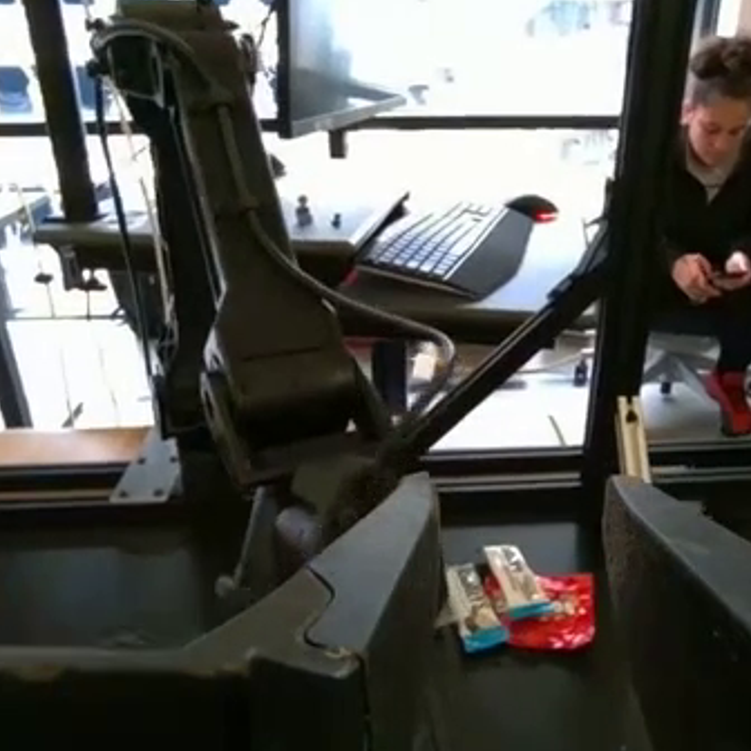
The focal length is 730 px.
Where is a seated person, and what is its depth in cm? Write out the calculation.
Pixel: (723, 184)
Endpoints: (714, 397), (731, 36)
Size in pixels = √((731 - 714)² + (397 - 36)²) = 361 px
Physical size ≈ 110.2 cm
Distance from the camera = focal length · physical size / size in pixels = 730 · 110.2 / 361 = 222.8 cm
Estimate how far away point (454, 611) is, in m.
0.526
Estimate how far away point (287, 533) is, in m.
0.310
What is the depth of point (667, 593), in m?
0.080
